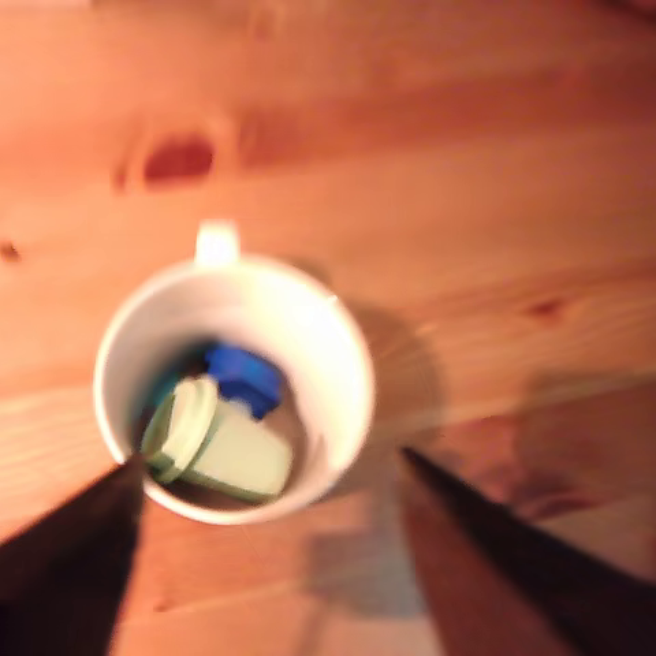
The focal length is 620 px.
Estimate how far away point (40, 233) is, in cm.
28.6
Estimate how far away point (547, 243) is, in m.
0.308
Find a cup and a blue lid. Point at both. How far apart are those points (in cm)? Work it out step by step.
Cup: pixel (257, 304), depth ≈ 21.3 cm
Blue lid: pixel (248, 379), depth ≈ 22.6 cm
Offset across the image ≈ 2.7 cm
Depth offset = 22.6 - 21.3 = 1.3 cm
Distance = sqrt(offset across the image^2 + depth offset^2) = sqrt(2.7^2 + 1.3^2) = 3.0 cm
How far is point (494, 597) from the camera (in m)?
0.088
